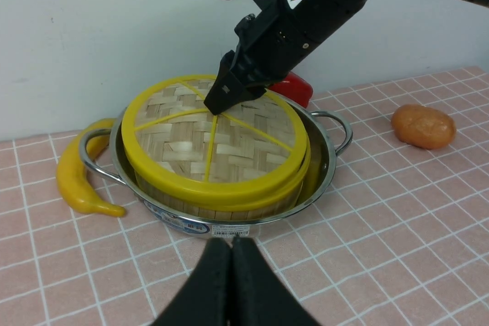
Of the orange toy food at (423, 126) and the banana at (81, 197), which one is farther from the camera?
orange toy food
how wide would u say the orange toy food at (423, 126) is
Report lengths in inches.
2.4
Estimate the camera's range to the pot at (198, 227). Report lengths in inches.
16.8
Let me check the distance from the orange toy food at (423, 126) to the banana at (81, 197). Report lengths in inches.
19.8
